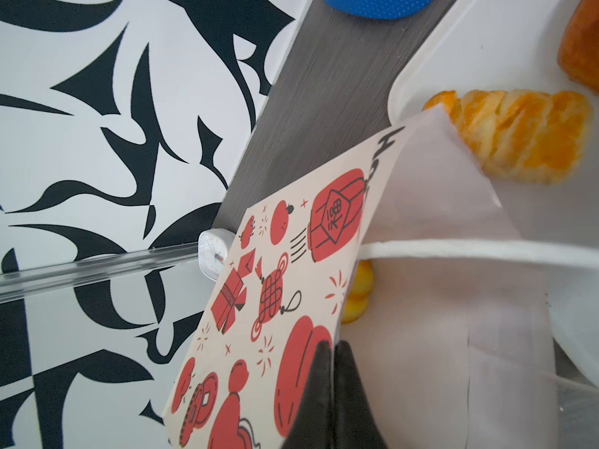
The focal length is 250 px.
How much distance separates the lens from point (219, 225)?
0.584 meters

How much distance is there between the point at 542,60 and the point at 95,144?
52.5 centimetres

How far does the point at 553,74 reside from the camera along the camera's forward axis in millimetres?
161

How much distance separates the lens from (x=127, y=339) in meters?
0.535

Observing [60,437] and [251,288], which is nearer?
[251,288]

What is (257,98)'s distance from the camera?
1.463 ft

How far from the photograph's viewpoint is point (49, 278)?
0.521 meters

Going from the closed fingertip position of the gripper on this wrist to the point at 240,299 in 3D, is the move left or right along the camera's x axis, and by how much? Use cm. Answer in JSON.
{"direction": "left", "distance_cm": 5.1}

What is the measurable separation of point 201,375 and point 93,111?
355 millimetres

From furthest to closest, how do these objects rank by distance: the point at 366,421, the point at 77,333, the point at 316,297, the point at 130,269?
the point at 130,269 → the point at 77,333 → the point at 316,297 → the point at 366,421

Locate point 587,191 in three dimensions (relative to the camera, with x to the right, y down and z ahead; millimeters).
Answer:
(210, -22, 156)

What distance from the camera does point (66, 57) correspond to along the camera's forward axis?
0.310 metres

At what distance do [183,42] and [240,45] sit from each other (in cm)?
7.5

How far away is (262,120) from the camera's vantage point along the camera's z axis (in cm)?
42.8

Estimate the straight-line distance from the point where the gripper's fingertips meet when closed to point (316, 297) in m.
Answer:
0.022

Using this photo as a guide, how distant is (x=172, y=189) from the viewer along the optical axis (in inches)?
20.38

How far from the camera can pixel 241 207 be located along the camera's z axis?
506 mm

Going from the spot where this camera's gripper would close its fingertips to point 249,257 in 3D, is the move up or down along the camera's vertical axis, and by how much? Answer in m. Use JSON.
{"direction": "up", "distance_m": 0.025}

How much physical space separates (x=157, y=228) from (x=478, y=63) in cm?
61.4

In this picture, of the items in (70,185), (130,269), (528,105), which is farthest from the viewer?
(130,269)

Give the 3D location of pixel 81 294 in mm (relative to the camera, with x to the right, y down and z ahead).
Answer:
(-412, 123, 545)

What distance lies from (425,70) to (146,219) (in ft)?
1.804

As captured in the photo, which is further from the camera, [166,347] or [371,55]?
[166,347]

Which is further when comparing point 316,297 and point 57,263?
point 57,263

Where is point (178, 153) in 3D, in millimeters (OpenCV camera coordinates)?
(-208, -118, 464)

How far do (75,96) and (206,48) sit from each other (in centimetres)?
16.7

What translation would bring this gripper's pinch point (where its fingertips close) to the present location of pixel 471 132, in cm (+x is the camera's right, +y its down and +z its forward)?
(11.6, -11.1, 7.4)
